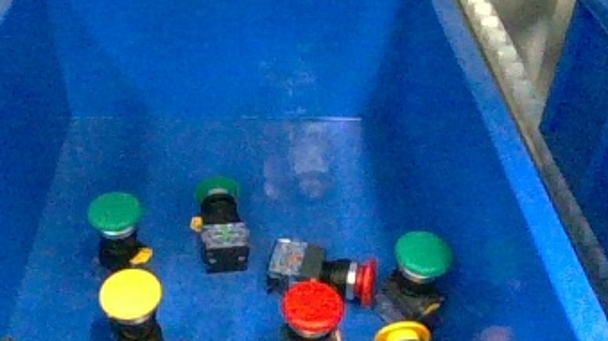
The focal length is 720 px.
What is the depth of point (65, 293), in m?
0.552
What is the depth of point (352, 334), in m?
0.520
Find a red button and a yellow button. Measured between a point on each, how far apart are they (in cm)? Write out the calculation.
Red button: at (312, 306), depth ≈ 45.5 cm
Yellow button: at (133, 291), depth ≈ 46.3 cm
Gap across the image ≈ 11.5 cm
Depth gap = 46.3 - 45.5 = 0.8 cm
Total distance = √(gap across the image² + depth gap²) = √(11.5² + 0.8²) = 11.5 cm
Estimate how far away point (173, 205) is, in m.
0.637
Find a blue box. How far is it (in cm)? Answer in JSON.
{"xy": [321, 79], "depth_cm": 72.3}
